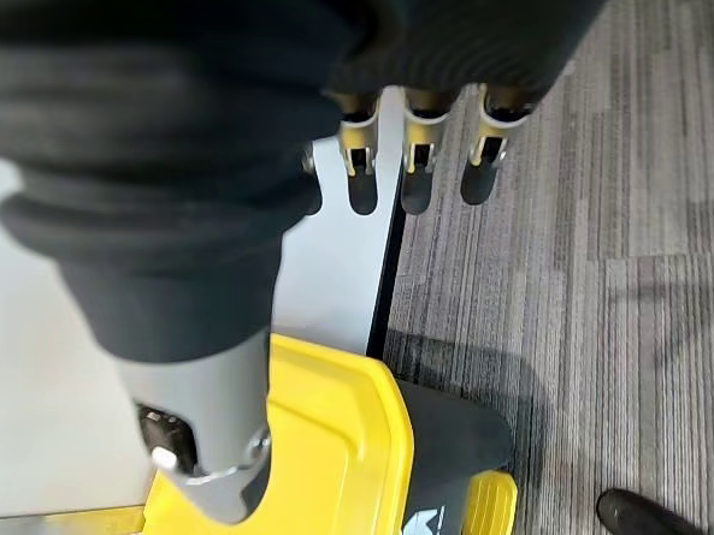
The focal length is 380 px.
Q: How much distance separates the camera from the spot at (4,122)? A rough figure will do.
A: 4 cm
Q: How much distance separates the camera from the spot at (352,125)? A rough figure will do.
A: 14 cm
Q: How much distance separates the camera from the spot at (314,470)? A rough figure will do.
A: 33 cm
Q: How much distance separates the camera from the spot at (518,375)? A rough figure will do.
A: 65 cm
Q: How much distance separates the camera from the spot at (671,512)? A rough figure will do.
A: 48 cm
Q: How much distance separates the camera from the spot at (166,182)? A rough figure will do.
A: 5 cm
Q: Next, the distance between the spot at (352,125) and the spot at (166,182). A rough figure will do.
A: 10 cm
